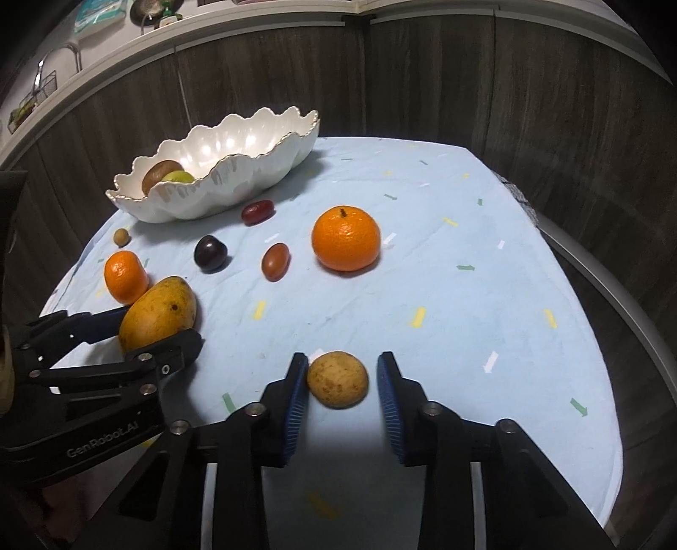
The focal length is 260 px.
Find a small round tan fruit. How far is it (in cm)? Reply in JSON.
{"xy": [337, 377], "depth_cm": 10.5}
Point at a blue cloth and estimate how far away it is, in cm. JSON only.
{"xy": [471, 300], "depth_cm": 14.9}
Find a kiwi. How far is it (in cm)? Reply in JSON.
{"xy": [163, 166], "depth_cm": 24.4}
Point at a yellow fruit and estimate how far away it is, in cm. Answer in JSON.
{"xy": [165, 310], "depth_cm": 12.4}
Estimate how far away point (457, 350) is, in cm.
12.8
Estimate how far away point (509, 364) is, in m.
0.117
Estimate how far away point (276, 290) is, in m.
0.169
